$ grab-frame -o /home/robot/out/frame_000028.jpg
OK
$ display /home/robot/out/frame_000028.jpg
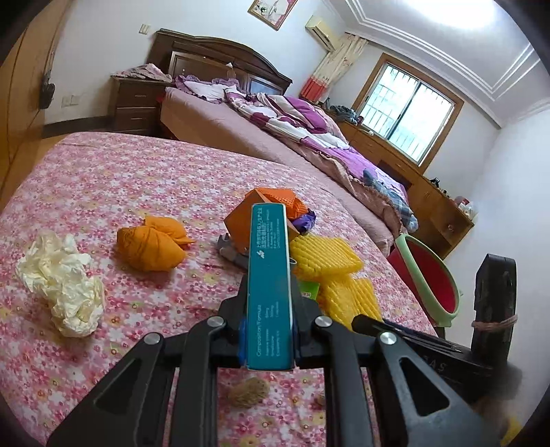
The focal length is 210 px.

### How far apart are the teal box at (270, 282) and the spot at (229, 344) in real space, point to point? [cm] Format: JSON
{"answer_cm": 3.4}

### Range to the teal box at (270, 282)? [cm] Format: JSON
{"answer_cm": 9.3}

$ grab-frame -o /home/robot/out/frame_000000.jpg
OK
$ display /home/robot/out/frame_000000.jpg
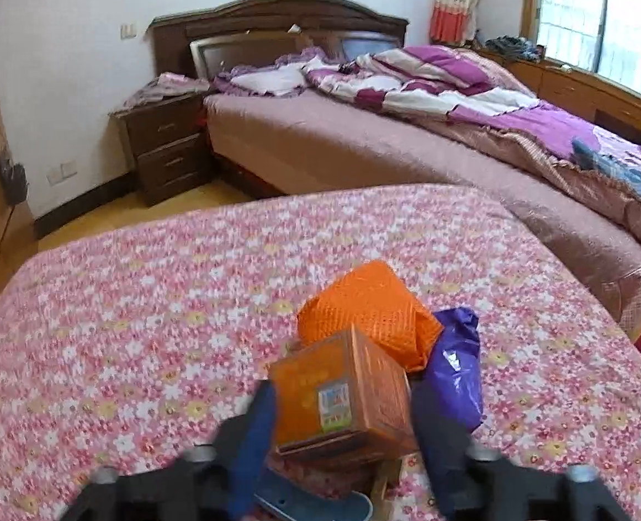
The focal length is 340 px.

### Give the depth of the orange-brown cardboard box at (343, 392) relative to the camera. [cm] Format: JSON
{"answer_cm": 10.4}

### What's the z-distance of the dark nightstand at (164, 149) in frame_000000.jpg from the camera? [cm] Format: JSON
{"answer_cm": 148.8}

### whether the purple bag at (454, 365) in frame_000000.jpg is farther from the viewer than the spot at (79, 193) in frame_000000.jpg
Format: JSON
{"answer": false}

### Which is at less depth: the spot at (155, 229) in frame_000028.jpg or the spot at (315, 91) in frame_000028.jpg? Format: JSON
{"answer": "spot at (155, 229) in frame_000028.jpg"}

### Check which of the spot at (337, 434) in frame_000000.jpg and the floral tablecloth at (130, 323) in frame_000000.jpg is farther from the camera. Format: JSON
{"answer": "floral tablecloth at (130, 323) in frame_000000.jpg"}

